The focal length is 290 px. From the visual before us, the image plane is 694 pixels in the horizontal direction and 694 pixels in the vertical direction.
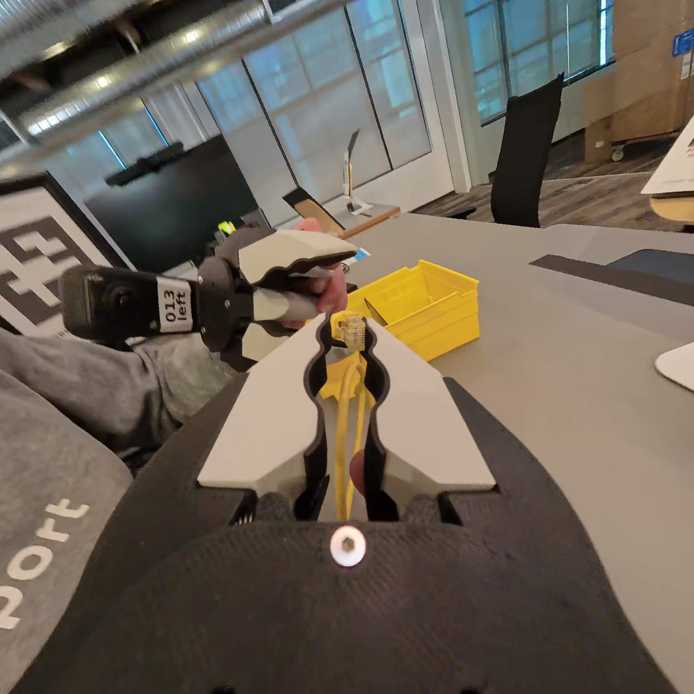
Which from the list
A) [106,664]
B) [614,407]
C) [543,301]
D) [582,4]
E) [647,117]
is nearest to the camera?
[106,664]

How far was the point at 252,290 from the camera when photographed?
218mm

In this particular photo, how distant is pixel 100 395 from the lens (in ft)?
1.131

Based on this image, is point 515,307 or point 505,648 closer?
point 505,648

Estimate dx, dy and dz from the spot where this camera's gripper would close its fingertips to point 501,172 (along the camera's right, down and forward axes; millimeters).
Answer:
(680, -751, 1127)

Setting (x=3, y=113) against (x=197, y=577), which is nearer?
(x=197, y=577)

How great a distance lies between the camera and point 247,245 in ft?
0.656

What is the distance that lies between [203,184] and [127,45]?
1.809 m

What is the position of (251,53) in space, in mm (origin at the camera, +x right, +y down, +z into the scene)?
(-1295, -3958, 3929)

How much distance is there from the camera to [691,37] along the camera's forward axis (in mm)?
2215

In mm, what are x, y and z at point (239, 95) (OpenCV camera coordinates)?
(-1506, -3533, 4092)

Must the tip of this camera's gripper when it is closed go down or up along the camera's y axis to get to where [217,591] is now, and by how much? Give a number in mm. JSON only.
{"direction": "down", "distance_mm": 52}

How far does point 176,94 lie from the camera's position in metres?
3.771

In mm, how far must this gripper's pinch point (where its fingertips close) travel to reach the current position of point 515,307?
479

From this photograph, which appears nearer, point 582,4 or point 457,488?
point 457,488

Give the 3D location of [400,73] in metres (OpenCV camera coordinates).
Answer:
(0.793, -4.063, 4.333)

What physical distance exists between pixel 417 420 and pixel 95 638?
6.9 cm

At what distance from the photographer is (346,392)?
221 mm

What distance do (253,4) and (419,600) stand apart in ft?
16.626

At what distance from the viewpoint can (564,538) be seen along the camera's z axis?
5.5 centimetres

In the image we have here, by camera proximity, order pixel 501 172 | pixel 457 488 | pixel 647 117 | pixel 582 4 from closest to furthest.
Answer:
pixel 457 488, pixel 501 172, pixel 647 117, pixel 582 4

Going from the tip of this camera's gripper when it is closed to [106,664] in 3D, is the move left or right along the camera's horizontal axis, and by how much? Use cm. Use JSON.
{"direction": "left", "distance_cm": 3.2}

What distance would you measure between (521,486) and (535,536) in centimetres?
1.0

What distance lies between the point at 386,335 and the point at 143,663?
10.0 centimetres

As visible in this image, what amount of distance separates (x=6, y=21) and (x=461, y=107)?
16.063 feet

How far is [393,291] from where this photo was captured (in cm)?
63.1

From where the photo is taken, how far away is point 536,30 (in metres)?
4.252
